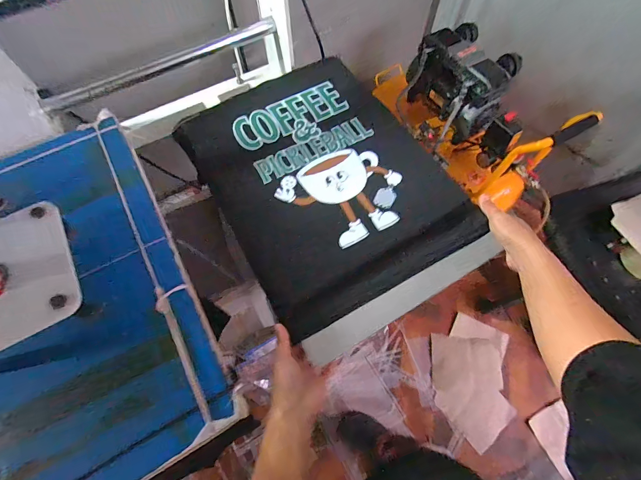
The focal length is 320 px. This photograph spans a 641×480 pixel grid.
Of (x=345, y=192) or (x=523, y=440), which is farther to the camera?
(x=523, y=440)

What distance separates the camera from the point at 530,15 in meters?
1.05

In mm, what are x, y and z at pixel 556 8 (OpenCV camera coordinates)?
(727, -713, 996)

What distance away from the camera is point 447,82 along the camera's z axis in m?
0.92

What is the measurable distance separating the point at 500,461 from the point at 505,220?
1052 mm

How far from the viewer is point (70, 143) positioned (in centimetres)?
61.6

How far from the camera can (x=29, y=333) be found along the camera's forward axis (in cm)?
36.6

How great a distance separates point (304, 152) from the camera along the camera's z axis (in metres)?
0.65

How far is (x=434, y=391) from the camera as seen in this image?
48.34 inches

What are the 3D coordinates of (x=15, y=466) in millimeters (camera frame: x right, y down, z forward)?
(-381, 283, 405)

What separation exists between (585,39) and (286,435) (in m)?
1.34

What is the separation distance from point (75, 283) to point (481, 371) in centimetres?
130.5

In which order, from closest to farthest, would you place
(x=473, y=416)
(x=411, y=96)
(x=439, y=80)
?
1. (x=439, y=80)
2. (x=411, y=96)
3. (x=473, y=416)

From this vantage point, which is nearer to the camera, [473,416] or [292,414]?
[292,414]

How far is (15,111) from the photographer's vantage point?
58.5 cm

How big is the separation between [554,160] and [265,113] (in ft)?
3.70

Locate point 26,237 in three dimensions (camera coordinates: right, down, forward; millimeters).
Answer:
(-404, -3, 445)

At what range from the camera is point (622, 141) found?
1.05 meters

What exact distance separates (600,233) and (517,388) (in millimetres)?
658

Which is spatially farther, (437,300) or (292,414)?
(437,300)

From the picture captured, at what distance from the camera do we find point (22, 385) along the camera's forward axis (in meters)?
0.44

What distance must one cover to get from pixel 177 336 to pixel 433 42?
0.97m

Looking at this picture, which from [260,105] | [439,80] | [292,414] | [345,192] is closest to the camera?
[292,414]
